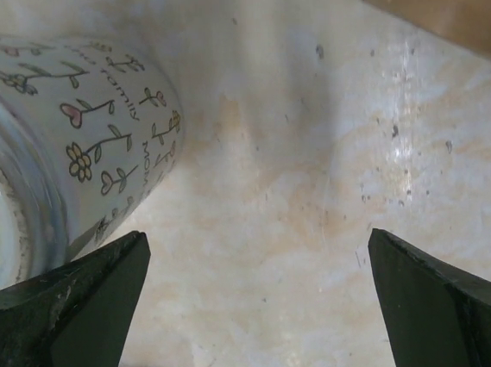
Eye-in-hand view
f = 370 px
Operator check: the mug left or right of TCP? Left.
